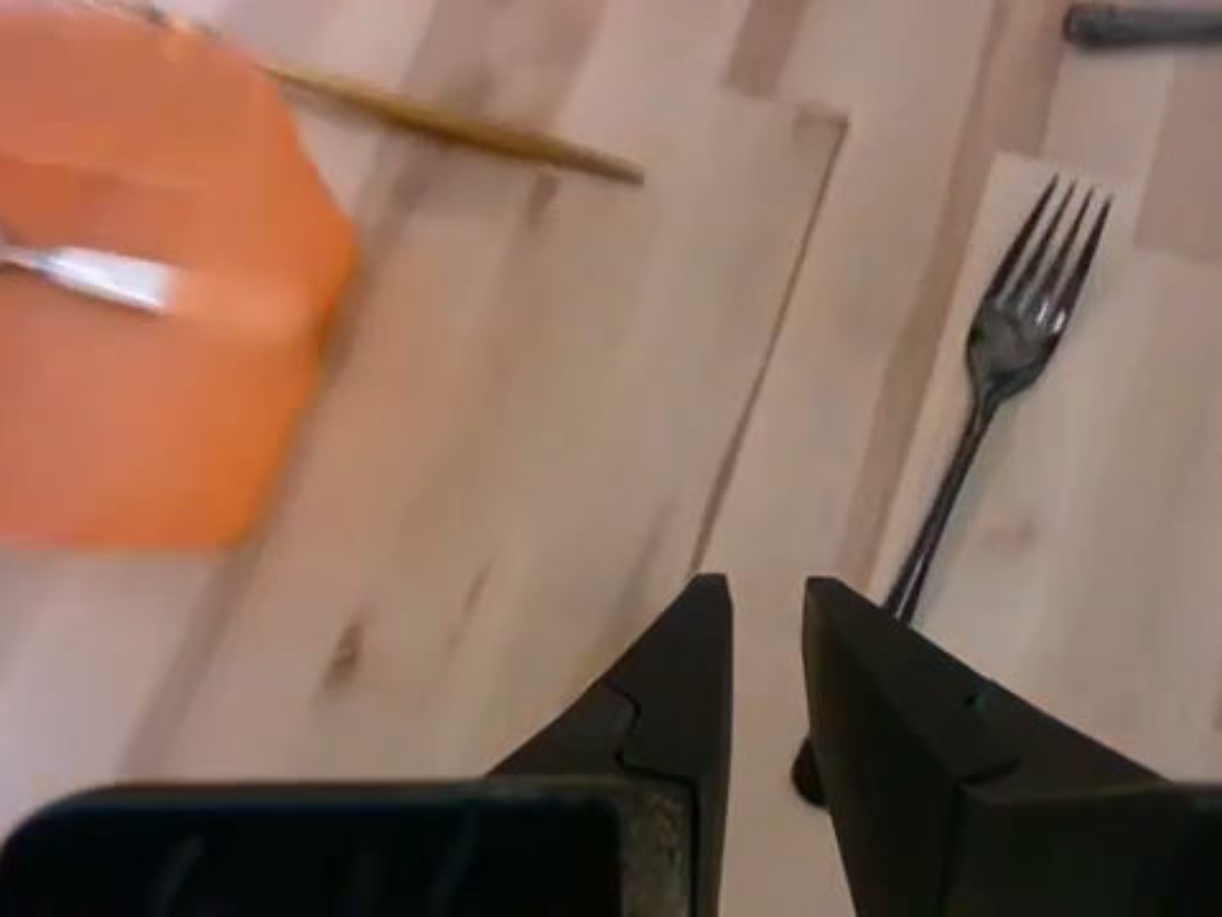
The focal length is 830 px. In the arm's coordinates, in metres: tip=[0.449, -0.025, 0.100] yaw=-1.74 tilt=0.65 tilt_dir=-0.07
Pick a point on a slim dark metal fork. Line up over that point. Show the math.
Slim dark metal fork: pixel (989, 383)
Going straight down, the gripper lands at: (764, 664)
Error right in the picture ≈ 0.063 m
Error up in the picture ≈ 0.075 m
Picture right, in the arm's axes = (cos(yaw), sin(yaw)) = (cos(-1.74), sin(-1.74)) = (-0.168, -0.986)
Picture up, in the arm's axes = (-sin(yaw), cos(yaw)) = (0.986, -0.168)
Move = error right * picture right + error up * picture up = 0.063 * (-0.168, -0.986) + 0.075 * (0.986, -0.168) = (0.063, -0.075) m
Goal = tip + move = (0.449, -0.025) + (0.063, -0.075) = (0.512, -0.100) m
Distance to move = sqrt(0.063^2 + (-0.075)^2) = 0.098 m
Lined up already (within 0.02 m)? 0.098 >= 0.02, so no
